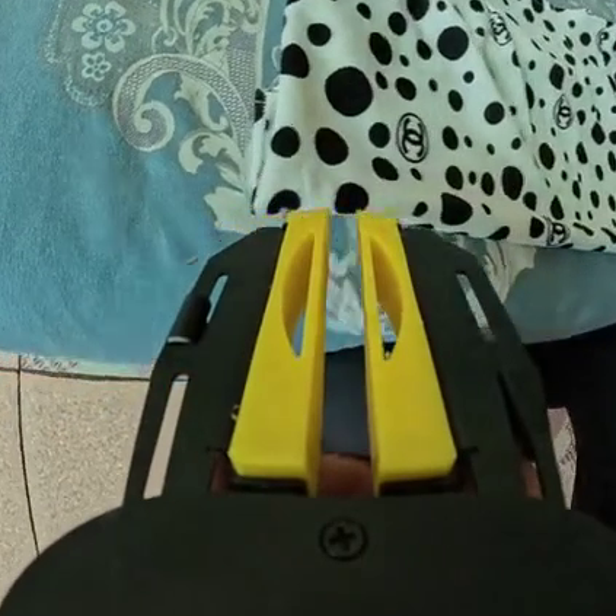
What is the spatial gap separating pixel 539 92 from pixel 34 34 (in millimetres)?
465

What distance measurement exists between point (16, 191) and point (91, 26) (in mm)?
119

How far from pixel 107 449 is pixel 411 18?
857 mm

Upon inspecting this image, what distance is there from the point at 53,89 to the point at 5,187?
0.067 meters

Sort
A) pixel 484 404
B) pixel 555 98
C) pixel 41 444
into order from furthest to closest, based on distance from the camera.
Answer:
pixel 41 444 → pixel 555 98 → pixel 484 404

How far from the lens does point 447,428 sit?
0.070 metres

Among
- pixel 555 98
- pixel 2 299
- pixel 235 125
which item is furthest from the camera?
pixel 555 98

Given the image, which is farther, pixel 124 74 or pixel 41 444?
pixel 41 444

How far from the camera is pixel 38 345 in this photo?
22.5 cm

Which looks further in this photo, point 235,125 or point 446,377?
point 235,125

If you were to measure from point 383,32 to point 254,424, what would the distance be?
32.0cm

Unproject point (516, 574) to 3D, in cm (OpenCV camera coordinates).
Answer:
(2.8, 3.9, 4.7)

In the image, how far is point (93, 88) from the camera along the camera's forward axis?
0.696ft

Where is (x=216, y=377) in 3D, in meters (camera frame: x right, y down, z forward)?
(-0.018, 0.014, 0.081)

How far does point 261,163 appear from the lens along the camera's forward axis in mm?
252

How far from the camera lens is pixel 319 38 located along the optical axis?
0.802 feet

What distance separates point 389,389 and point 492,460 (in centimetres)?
2.3

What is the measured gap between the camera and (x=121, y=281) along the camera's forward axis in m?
0.225

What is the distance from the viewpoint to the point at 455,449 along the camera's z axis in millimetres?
68

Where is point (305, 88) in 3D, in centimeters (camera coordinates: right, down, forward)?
(-0.4, -14.2, 24.0)

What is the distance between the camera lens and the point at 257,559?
0.052 meters

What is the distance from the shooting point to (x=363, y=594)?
0.048 m

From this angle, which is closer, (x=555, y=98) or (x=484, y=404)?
(x=484, y=404)
